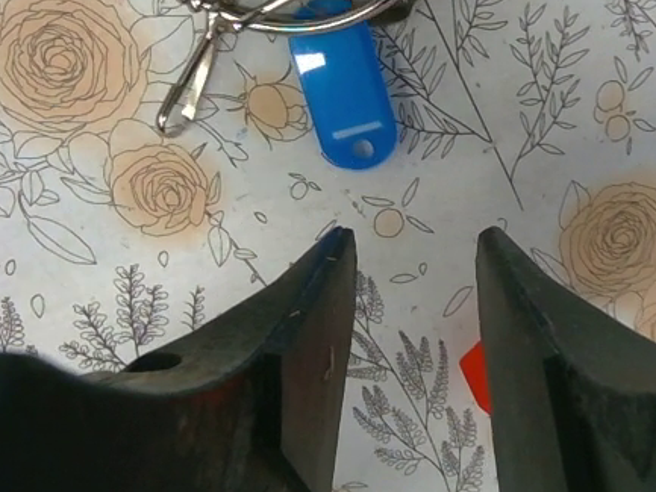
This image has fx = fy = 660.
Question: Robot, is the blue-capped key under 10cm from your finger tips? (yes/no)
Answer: Yes

